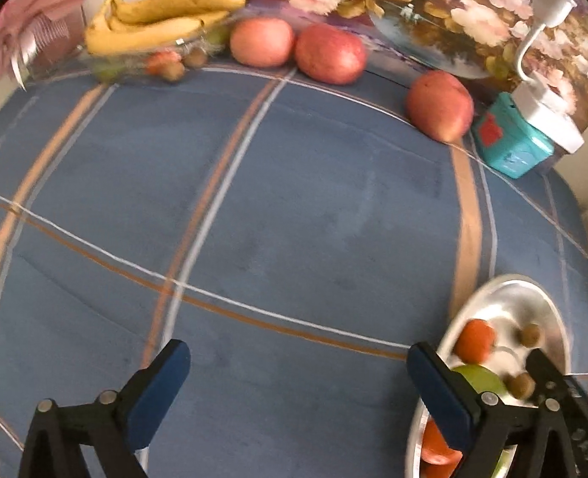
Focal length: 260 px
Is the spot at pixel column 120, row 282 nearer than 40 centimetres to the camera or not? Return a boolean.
true

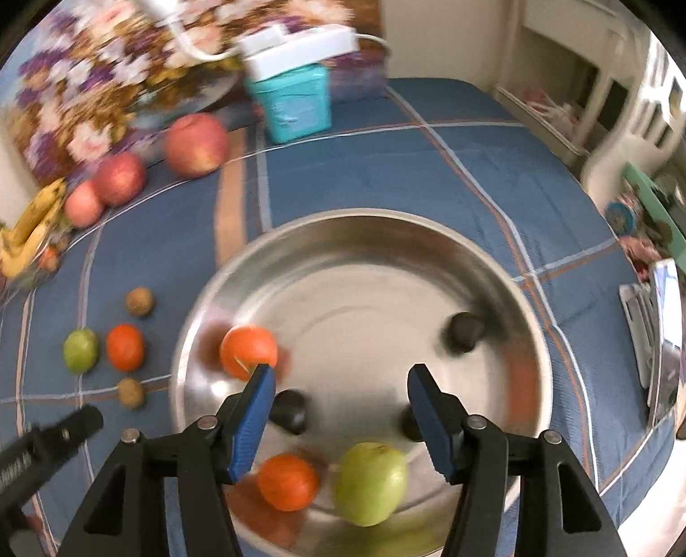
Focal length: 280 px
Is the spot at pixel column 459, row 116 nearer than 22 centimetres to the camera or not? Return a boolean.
false

